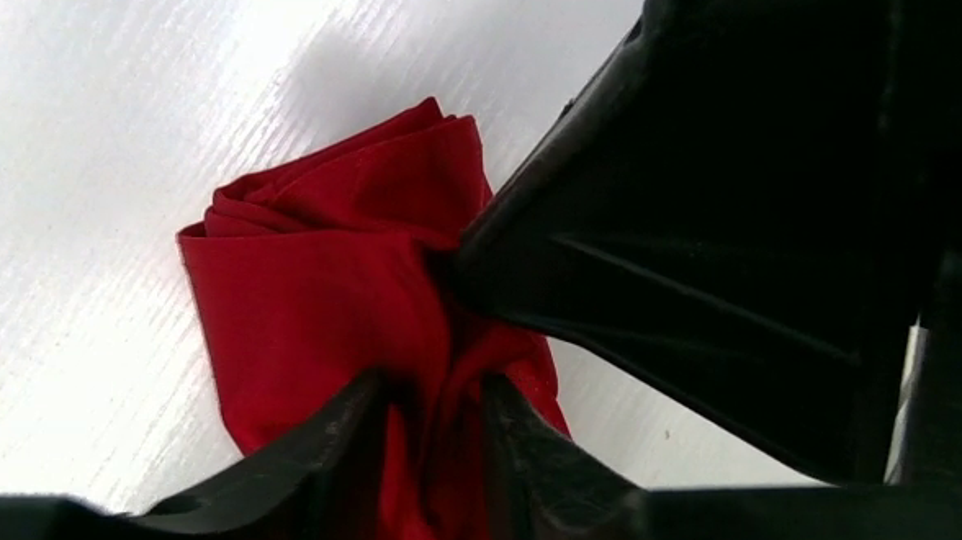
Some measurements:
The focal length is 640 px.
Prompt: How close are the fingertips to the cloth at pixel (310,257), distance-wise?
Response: about 40 millimetres

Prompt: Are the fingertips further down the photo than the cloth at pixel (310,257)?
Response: yes

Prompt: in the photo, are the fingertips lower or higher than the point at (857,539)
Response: higher

